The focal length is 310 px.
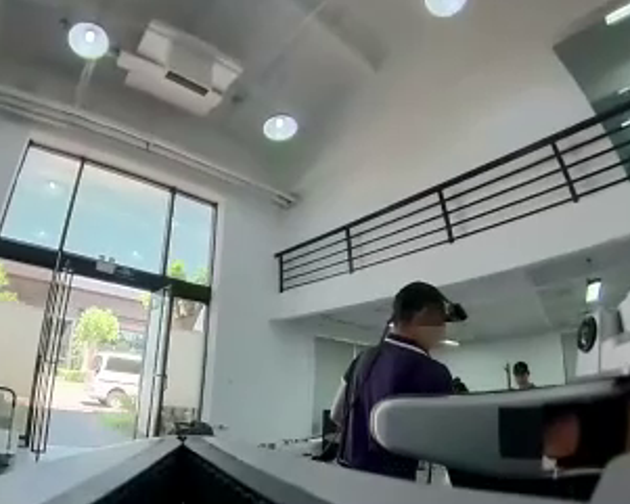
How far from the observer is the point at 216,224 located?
5158 millimetres

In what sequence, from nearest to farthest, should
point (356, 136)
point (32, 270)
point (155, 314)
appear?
point (32, 270) < point (155, 314) < point (356, 136)

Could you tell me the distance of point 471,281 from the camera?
3.701m

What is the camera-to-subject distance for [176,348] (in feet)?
13.370

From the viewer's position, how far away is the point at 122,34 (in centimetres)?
332.2

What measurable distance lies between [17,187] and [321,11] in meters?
4.754

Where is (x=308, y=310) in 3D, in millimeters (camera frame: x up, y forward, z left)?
(-877, 4858, 72)

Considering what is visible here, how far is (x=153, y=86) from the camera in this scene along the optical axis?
3589 millimetres

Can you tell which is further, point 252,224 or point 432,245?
point 252,224

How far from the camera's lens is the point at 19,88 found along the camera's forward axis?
2773 millimetres

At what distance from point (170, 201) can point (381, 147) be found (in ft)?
10.983

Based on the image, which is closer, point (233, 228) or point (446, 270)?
point (446, 270)

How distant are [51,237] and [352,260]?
4186 mm

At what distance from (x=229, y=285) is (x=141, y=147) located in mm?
2529

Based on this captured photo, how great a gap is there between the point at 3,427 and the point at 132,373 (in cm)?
186.0

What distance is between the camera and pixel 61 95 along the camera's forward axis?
3.265 m

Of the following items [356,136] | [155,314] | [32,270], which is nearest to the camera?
[32,270]

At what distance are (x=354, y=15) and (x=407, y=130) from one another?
1716mm

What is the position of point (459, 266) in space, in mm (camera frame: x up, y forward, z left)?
(-141, 3709, -1612)

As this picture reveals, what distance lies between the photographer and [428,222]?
13.662ft

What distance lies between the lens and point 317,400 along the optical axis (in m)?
5.624

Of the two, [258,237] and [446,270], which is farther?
[258,237]

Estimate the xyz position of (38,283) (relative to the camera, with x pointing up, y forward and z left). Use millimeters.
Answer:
(-334, 2783, 3264)
